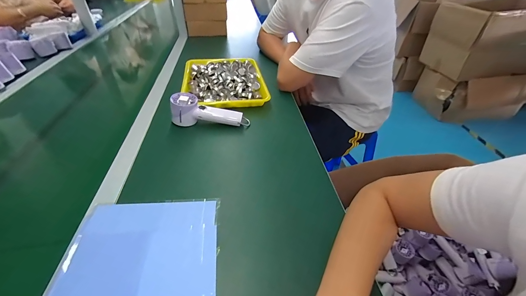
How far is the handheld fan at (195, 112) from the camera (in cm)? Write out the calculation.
Endpoints: (171, 120), (249, 120)
True span ≈ 19.7 cm
Apparent span = 249 - 171 = 78 px
Focal length ≈ 240 px
Distance = focal length * true span / apparent span = 240 * 19.7 / 78 = 60.6 cm
